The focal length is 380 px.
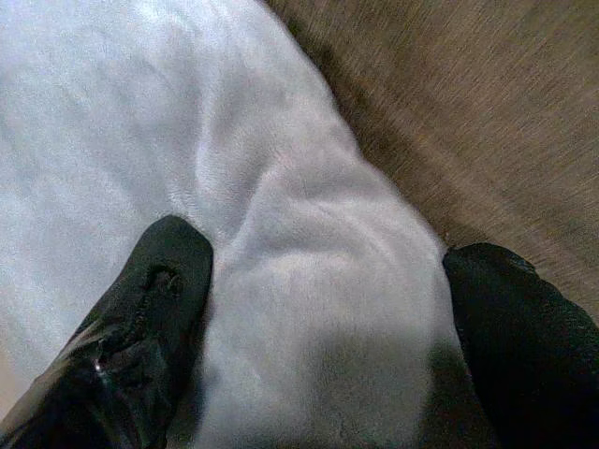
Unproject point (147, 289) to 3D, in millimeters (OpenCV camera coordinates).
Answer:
(-28, 12, 68)

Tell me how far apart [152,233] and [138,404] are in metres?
0.041

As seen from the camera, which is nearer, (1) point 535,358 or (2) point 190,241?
(1) point 535,358

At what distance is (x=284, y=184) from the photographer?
0.089 metres

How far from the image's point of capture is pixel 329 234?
0.279ft

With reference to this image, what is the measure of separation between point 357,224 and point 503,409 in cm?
4.5

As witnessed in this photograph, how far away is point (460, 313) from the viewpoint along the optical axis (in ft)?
0.271

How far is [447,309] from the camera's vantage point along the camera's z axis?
3.35 inches

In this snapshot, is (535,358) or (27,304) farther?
(27,304)

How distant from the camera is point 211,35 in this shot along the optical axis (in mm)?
94

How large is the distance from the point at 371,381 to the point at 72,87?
99mm

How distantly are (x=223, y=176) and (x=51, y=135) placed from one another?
4.7 cm

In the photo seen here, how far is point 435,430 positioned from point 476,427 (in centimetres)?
1.0

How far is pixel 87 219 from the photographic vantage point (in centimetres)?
9.8

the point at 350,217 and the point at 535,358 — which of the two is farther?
the point at 350,217

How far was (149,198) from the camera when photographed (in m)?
0.097

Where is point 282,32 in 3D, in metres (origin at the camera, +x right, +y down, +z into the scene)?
(-0.005, -0.050, 0.098)

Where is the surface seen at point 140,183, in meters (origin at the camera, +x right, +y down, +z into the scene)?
(-0.041, -0.010, 0.096)

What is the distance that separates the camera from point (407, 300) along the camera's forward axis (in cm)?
8.2

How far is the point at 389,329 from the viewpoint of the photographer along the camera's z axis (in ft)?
0.258
